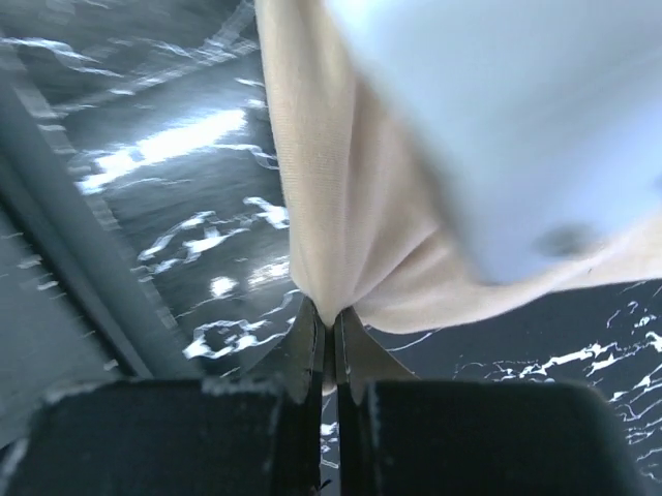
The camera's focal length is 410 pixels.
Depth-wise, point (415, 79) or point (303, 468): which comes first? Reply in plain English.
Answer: Between point (415, 79) and point (303, 468), the one that comes first in depth is point (303, 468).
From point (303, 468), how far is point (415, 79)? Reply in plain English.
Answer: The Euclidean distance from point (303, 468) to point (415, 79) measures 152 mm.
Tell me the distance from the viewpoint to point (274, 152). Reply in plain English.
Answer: The estimated depth of point (274, 152) from the camera is 192 mm.
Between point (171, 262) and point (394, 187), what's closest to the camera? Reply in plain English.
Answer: From the camera's viewpoint, the closer of point (171, 262) and point (394, 187) is point (394, 187).
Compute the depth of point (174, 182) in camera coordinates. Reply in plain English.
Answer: Point (174, 182) appears at a camera distance of 193 mm.
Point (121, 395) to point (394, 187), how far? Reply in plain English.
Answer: The distance separating point (121, 395) and point (394, 187) is roughly 150 mm.
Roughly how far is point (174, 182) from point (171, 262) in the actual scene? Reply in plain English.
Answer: The segment joining point (174, 182) and point (171, 262) has a length of 44 mm.
